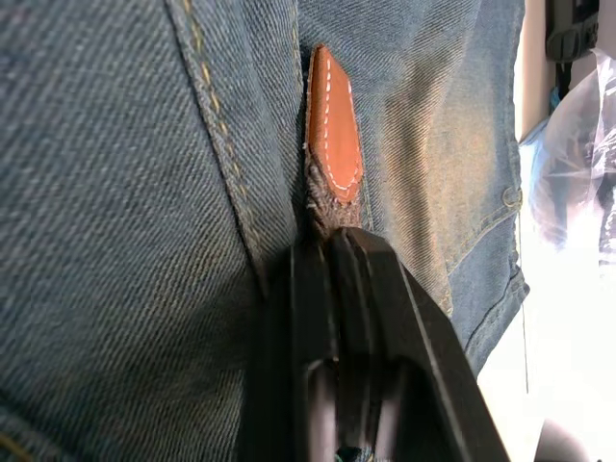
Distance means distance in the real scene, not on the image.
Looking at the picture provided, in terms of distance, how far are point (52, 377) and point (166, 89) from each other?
0.166 feet

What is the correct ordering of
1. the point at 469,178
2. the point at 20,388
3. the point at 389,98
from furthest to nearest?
the point at 469,178
the point at 389,98
the point at 20,388

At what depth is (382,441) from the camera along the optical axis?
0.205 ft

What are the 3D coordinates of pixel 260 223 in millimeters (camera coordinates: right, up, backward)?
(-10, 1, -80)

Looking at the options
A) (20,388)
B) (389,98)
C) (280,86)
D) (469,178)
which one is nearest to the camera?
(20,388)

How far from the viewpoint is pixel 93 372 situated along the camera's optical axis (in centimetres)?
6.4

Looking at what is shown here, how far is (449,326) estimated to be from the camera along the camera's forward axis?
65 mm

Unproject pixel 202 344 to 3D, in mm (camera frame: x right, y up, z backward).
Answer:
(-22, -24, -77)

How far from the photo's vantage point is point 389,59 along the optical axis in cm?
12.0

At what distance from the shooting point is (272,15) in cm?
7.8

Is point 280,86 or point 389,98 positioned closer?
point 280,86

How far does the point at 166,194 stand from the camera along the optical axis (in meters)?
0.07

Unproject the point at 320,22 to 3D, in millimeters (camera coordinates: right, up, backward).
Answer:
(3, 53, -97)

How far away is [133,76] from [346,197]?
54 mm

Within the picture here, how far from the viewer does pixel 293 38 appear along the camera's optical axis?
86 mm

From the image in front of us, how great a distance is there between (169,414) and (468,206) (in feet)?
0.64

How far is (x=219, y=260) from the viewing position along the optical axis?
0.251 ft

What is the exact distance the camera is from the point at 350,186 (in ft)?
0.32

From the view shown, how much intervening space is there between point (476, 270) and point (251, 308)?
200 millimetres

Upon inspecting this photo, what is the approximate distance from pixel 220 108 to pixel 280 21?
0.087 ft

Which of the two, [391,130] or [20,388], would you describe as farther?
[391,130]

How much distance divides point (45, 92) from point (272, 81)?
4.4 centimetres

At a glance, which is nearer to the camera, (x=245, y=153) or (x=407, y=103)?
(x=245, y=153)
